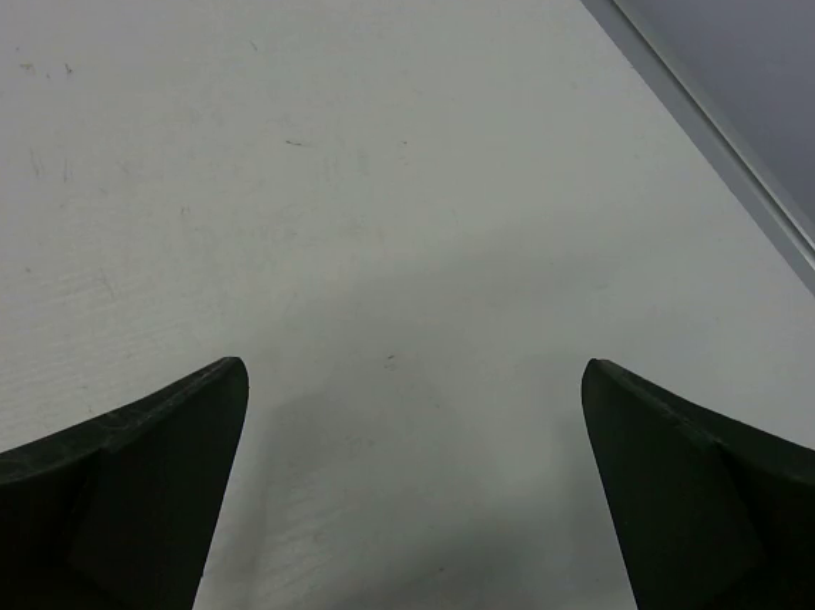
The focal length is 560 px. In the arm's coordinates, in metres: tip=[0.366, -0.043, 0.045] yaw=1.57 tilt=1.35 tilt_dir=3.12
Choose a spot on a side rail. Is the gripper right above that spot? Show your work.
Side rail: pixel (730, 155)
Spot straight below the gripper: (391, 408)
Offset right in the image ~ 0.173 m
Offset up in the image ~ 0.143 m
Image right, in the arm's axes = (cos(yaw), sin(yaw)) = (cos(1.57), sin(1.57)) = (0.001, 1.000)
Image up, in the arm's axes = (-sin(yaw), cos(yaw)) = (-1.000, 0.001)
Move = offset right * image right + offset up * image up = 0.173 * (0.001, 1.000) + 0.143 * (-1.000, 0.001) = (-0.143, 0.173) m
Target = tip + move = (0.366, -0.043) + (-0.143, 0.173) = (0.223, 0.130) m
Length of the move = sqrt((-0.143)**2 + 0.173**2) = 0.224 m
Lined up (within 0.02 m)? 0.224 >= 0.02, so no
